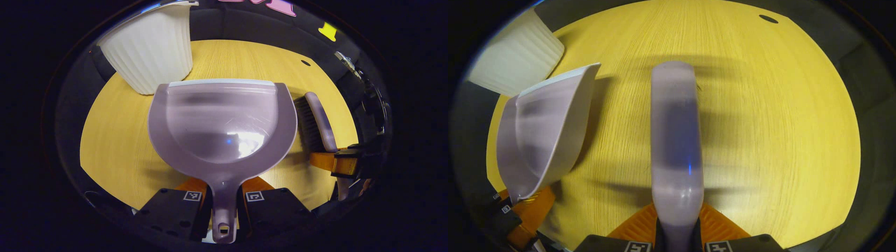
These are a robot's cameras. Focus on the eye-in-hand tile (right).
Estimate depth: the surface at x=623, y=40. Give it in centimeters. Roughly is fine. About 22cm
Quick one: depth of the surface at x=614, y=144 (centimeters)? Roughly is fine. About 17cm
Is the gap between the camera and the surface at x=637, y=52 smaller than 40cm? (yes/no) Yes
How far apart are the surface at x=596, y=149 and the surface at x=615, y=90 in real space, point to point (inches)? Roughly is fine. About 4in
